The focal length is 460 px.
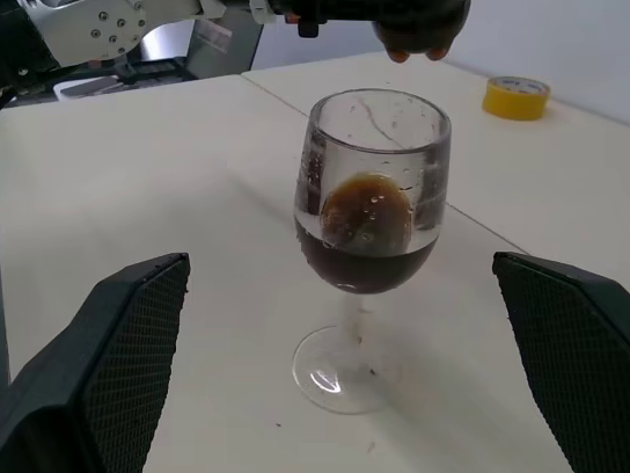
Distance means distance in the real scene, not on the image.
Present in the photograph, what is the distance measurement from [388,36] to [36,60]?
0.21 m

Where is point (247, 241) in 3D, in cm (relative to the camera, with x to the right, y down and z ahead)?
(-5.9, 0.4, 39.3)

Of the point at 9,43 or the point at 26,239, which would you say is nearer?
the point at 9,43

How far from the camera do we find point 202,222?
0.41 m

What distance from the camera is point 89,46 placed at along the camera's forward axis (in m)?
0.27

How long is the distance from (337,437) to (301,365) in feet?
0.17

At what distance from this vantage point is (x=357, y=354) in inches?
11.90

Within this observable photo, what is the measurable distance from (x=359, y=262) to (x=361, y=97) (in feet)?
0.25

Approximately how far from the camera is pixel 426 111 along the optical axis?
206 mm

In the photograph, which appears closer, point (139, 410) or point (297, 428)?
point (139, 410)

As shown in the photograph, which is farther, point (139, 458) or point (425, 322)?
point (425, 322)

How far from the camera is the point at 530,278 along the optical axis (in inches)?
3.57

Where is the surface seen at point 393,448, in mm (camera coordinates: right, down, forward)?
(43, 116, 254)

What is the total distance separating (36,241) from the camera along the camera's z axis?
0.38 meters

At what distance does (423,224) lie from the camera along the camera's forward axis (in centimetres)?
19.0

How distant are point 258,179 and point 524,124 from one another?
39.5 centimetres

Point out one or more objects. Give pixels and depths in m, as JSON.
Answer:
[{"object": "yellow tape roll", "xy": [515, 97], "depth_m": 0.630}]

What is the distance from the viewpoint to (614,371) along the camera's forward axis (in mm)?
68
